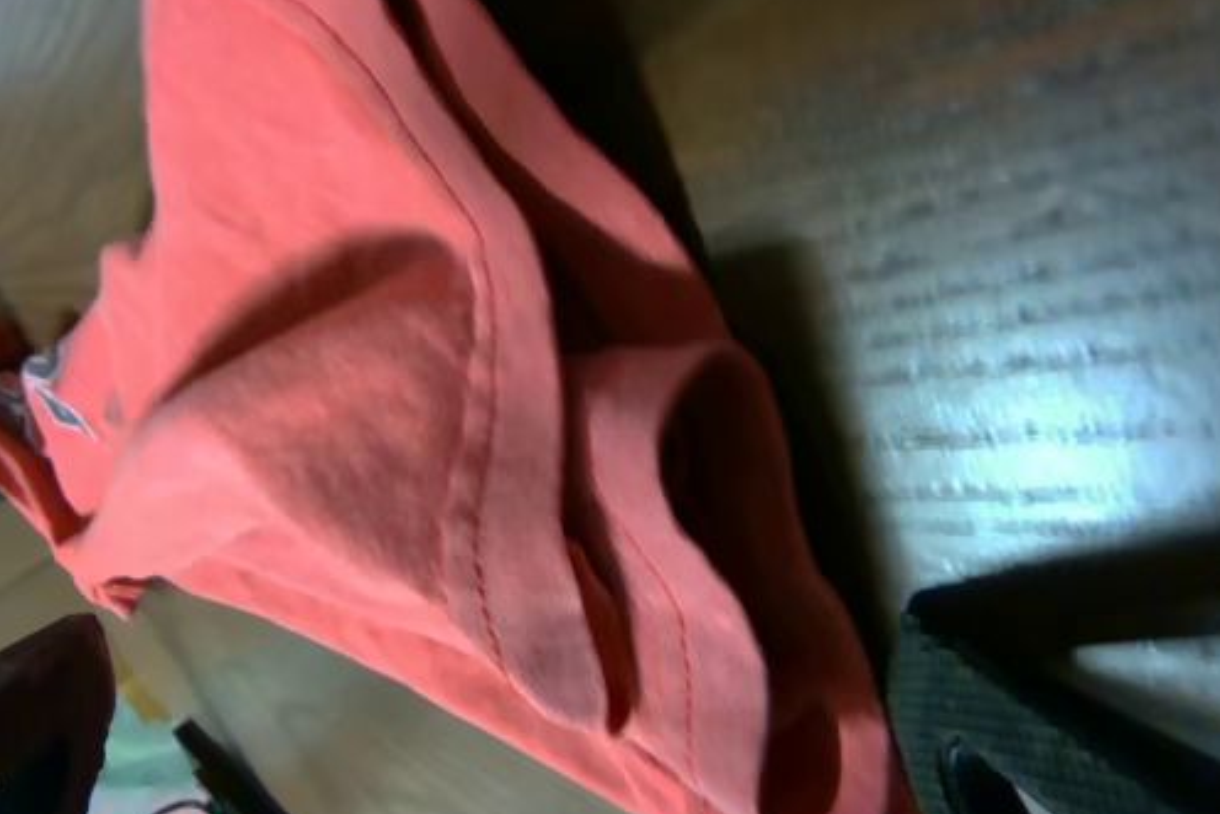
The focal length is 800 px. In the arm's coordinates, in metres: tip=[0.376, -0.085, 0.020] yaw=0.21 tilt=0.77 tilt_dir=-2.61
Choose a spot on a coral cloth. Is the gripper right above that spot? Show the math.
Coral cloth: at (439, 458)
Going straight down, the gripper lands at: (537, 639)
Gap right in the image ≈ -0.024 m
Gap up in the image ≈ 0.010 m
Image right, in the arm's axes = (cos(yaw), sin(yaw)) = (cos(0.21), sin(0.21)) = (0.978, 0.208)
Image up, in the arm's axes = (-sin(yaw), cos(yaw)) = (-0.208, 0.978)
Move = gap right · image right + gap up · image up = -0.024 · (0.978, 0.208) + 0.010 · (-0.208, 0.978) = (-0.026, 0.005) m
Target = tip + move = (0.376, -0.085) + (-0.026, 0.005) = (0.350, -0.080) m
Length of the move = √((-0.026)² + 0.005²) = 0.026 m
Lined up (within 0.02 m)? 0.026 ≥ 0.02, so no
